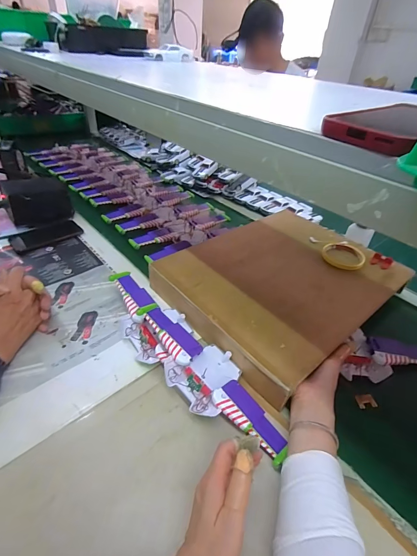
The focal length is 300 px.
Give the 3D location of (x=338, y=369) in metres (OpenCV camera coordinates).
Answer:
(0.193, 0.136, 0.439)

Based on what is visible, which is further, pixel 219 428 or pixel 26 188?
pixel 26 188

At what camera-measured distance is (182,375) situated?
431 mm

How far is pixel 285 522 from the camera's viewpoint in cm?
29.8

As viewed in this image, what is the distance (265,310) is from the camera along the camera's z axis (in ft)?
1.65

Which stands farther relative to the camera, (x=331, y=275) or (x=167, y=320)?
(x=331, y=275)

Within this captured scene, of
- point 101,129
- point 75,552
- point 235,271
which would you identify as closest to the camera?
point 75,552

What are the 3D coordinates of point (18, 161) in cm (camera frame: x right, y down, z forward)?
(-62.3, -38.2, 97.1)

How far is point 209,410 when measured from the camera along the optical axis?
1.322 feet

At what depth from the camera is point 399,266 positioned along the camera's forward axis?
62.8 centimetres

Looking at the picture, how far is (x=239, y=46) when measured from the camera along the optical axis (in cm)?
131.3

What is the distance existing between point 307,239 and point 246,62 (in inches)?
44.21

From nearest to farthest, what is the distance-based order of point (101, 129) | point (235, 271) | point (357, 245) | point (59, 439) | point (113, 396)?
point (59, 439) < point (113, 396) < point (235, 271) < point (357, 245) < point (101, 129)

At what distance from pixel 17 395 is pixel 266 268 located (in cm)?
46.8

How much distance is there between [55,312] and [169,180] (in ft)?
2.24

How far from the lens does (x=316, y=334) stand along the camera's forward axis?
47.9cm

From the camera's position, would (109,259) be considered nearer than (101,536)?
No

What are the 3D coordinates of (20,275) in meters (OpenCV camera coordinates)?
(-0.313, -0.004, 0.494)

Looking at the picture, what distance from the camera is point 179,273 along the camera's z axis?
0.57 meters

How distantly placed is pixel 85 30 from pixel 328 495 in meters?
1.12

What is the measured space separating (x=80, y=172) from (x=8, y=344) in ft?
2.50

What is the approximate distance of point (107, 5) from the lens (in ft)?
3.29

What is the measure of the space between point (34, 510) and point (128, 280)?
13.97 inches
